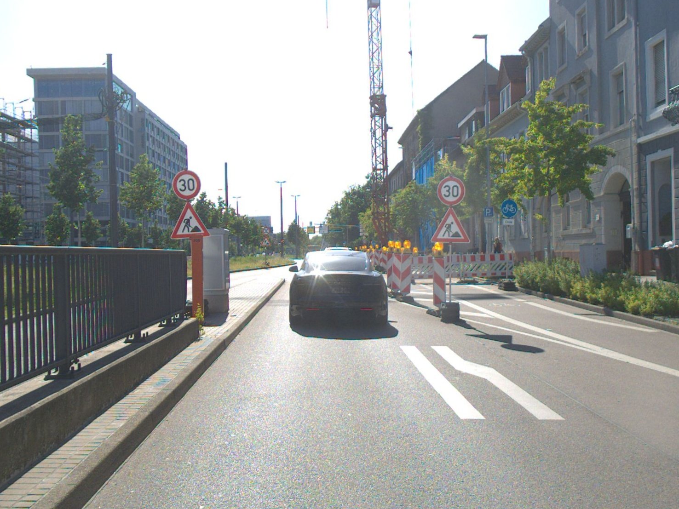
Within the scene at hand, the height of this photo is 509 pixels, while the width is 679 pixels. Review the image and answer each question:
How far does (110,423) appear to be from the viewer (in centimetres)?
590

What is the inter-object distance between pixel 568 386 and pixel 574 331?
219 inches

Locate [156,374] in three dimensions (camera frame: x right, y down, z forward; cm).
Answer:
(-200, 125, 813)

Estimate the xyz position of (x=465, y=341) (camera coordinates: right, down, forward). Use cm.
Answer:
(210, 139, 1239)

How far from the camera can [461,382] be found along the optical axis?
876cm

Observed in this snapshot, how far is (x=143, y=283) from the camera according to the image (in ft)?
28.5

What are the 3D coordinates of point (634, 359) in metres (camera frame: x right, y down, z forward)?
(4.23, 1.43, 10.66)

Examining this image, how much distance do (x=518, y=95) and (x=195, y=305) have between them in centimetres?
3592

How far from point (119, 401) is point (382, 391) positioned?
2.83 metres

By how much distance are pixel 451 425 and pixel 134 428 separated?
2.69 metres

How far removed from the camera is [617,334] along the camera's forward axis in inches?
528

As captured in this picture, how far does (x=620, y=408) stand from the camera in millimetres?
7344

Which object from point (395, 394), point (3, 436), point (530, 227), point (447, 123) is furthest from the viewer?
point (447, 123)

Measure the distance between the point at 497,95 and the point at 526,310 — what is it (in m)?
36.0

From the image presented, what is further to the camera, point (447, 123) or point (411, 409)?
point (447, 123)

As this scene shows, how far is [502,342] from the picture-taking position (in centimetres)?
1229

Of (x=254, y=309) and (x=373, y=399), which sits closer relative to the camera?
(x=373, y=399)

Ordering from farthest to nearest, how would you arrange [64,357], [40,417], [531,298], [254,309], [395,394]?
[531,298], [254,309], [395,394], [64,357], [40,417]

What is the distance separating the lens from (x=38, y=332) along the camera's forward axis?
17.6 ft

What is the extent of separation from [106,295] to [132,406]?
1169 mm

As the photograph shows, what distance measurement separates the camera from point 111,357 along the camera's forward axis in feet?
23.3

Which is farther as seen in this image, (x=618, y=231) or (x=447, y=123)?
(x=447, y=123)

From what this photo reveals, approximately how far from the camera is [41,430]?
482 cm
